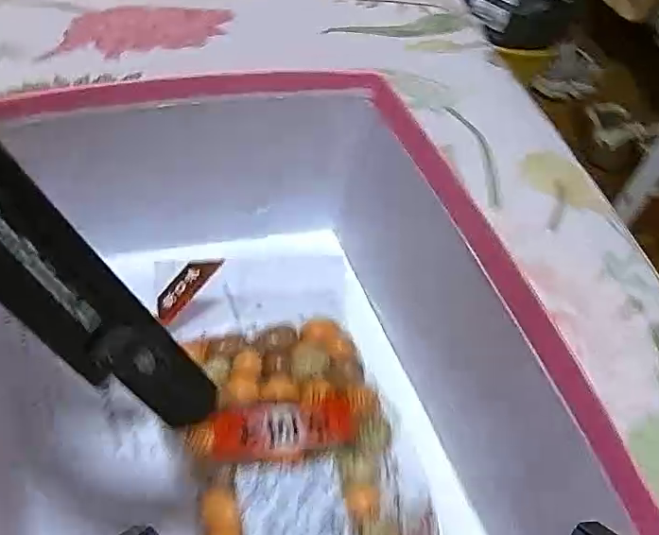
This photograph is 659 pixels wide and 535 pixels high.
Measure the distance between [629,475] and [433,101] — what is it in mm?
396

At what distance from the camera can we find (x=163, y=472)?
0.296 meters

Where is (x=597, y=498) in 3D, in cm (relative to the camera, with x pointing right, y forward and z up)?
(9.9, 23.6, -8.3)

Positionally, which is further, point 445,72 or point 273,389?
point 445,72

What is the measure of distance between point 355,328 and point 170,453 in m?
0.121

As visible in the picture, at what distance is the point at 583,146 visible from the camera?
1.360 meters

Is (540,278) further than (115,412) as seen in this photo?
Yes

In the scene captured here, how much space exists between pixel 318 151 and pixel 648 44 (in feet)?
5.002

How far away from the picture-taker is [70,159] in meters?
0.314

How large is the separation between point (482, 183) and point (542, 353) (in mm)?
252

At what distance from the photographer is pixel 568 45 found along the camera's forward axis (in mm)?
1494

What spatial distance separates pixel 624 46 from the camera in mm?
1629

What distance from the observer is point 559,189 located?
51.7 centimetres

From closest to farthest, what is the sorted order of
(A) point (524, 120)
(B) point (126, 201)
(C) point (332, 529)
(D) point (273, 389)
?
1. (C) point (332, 529)
2. (D) point (273, 389)
3. (B) point (126, 201)
4. (A) point (524, 120)

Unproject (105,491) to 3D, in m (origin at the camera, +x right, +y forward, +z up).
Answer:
(-0.098, 0.283, -0.094)

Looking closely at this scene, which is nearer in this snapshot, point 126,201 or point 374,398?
point 374,398

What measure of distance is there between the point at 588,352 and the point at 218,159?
0.792 feet

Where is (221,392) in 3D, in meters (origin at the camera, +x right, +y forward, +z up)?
(-0.047, 0.301, -0.054)

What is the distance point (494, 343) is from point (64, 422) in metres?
0.194

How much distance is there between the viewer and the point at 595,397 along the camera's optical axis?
0.241m

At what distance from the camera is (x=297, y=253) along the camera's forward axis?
0.400 meters

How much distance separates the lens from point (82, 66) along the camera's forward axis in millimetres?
502

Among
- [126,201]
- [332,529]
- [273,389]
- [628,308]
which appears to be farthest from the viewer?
[628,308]
